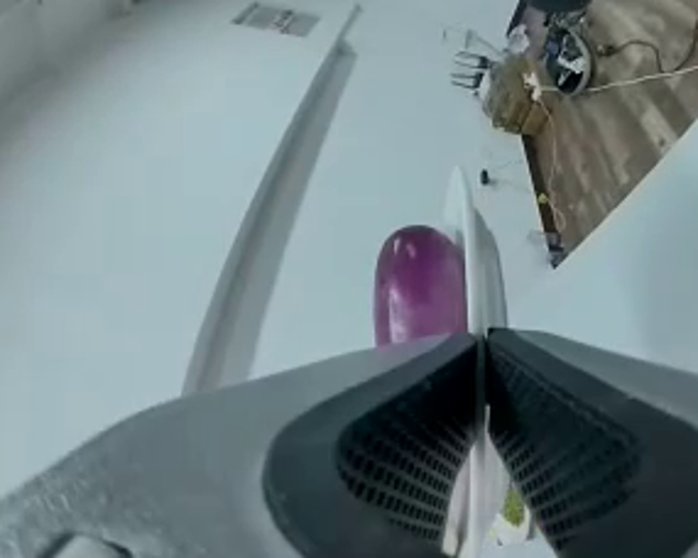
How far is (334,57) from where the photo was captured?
2.357 m

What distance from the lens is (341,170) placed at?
74.48 inches

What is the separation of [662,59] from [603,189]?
657mm

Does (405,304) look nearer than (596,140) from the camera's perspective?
Yes

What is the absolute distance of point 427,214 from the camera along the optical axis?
180.1 cm

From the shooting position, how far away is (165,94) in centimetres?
186.5

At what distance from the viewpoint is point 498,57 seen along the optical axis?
2.492 metres

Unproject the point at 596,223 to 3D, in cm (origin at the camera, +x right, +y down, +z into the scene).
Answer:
(110.9, -19.5, 144.1)

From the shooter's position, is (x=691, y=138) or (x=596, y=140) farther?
(x=596, y=140)

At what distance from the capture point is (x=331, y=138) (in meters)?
1.993

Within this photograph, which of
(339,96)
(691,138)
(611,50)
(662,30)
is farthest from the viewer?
(339,96)

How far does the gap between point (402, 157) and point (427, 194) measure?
0.282 metres

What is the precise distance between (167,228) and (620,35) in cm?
217.3

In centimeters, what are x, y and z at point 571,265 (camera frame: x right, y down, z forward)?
(27.0, -0.3, 41.3)

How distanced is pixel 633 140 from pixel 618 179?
19.1cm

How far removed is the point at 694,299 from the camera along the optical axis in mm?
219

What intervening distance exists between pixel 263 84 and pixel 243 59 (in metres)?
0.297

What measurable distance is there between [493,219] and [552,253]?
35.5 centimetres

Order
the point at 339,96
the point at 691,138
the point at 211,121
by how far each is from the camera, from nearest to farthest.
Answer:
the point at 691,138
the point at 211,121
the point at 339,96

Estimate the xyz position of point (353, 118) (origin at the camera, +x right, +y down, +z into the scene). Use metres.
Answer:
(-0.009, -0.923, 2.090)

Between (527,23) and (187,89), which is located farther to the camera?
(527,23)

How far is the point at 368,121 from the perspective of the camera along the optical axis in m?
2.089

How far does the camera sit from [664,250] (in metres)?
0.250
